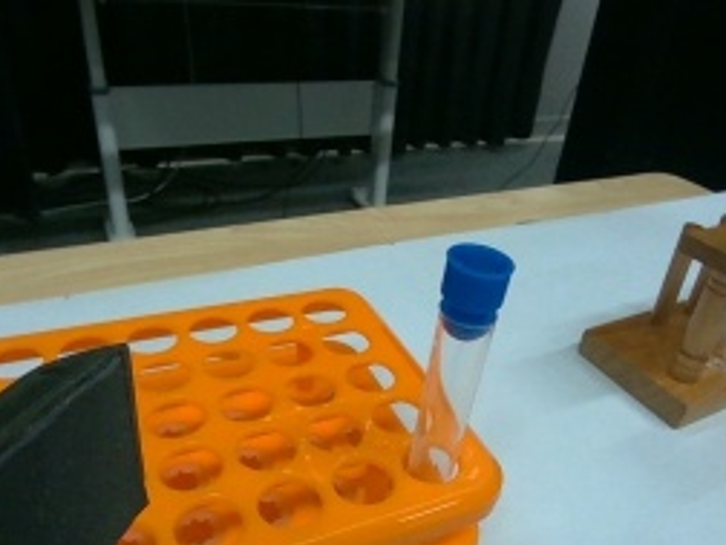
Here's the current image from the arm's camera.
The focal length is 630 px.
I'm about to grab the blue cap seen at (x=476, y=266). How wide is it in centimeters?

1.6 cm

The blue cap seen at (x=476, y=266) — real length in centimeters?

2.3 cm

